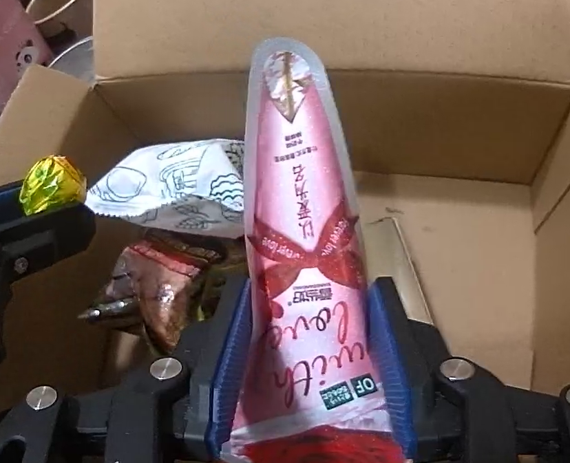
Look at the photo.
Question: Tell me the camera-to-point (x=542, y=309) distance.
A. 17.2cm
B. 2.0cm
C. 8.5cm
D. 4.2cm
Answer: A

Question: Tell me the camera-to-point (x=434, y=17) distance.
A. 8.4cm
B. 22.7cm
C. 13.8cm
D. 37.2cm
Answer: C

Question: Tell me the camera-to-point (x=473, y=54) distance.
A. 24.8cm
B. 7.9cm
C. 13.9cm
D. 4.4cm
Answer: C

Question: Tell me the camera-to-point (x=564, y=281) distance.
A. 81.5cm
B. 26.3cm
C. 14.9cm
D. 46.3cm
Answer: C

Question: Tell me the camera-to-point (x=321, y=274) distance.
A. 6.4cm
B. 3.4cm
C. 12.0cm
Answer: C

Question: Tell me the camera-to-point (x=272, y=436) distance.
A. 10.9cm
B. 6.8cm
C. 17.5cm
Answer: A

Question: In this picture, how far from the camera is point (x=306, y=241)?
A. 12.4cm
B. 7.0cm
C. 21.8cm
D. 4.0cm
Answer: A

